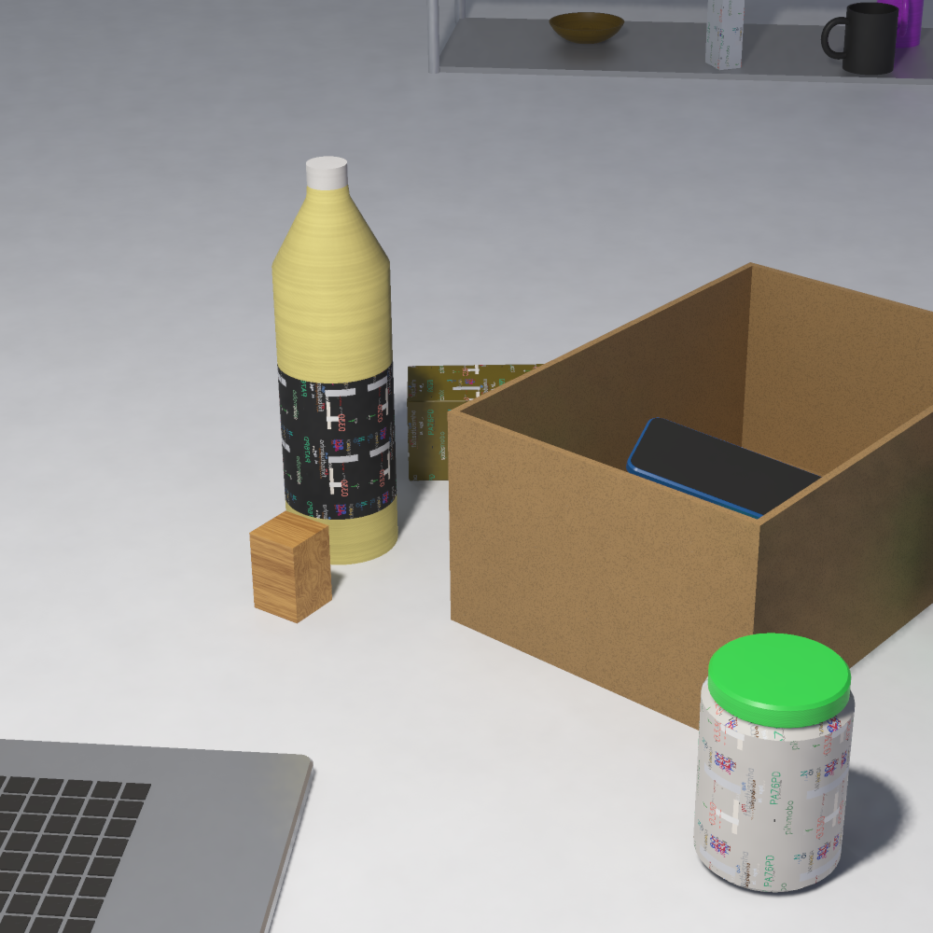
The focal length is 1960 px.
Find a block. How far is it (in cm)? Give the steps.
Location: (291, 566)
Opposite edges: (288, 511), (293, 621)
Size in pixels = √((293 − 288)² + (621 − 511)²) = 110 px
Actual size ≈ 8.2 cm
Depth = focal length × actual size / size in pixels = 1960 × 8.2 / 110 = 146.1 cm
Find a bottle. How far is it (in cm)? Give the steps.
Location: (337, 369)
Opposite edges: (325, 156), (346, 564)
Size in pixels = √((346 − 325)² + (564 − 156)²) = 409 px
Actual size ≈ 31.7 cm
Depth = focal length × actual size / size in pixels = 1960 × 31.7 / 409 = 151.9 cm
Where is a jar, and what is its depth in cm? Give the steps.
Location: (772, 761)
Opposite edges: (767, 891), (781, 633)
Size in pixels = √((781 − 767)² + (891 − 633)²) = 258 px
Actual size ≈ 15.2 cm
Depth = focal length × actual size / size in pixels = 1960 × 15.2 / 258 = 115.5 cm
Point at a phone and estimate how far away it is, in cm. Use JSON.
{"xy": [714, 469], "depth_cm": 144.6}
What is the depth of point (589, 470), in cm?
130.2
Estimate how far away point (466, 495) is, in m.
1.39
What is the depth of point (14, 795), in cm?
124.0
